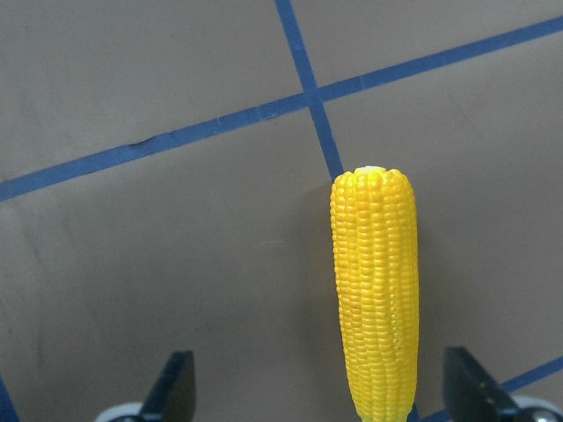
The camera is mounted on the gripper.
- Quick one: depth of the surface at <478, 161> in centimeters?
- The estimated depth of the surface at <478, 161> from the camera is 28.5 cm.
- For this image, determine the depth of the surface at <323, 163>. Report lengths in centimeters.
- In this image, the depth of the surface at <323, 163> is roughly 26.7 cm.
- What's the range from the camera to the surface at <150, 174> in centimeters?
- The z-distance from the camera to the surface at <150, 174> is 24.9 cm.
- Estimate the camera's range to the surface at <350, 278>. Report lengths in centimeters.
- The distance between the lens and the surface at <350, 278> is 23.5 cm.
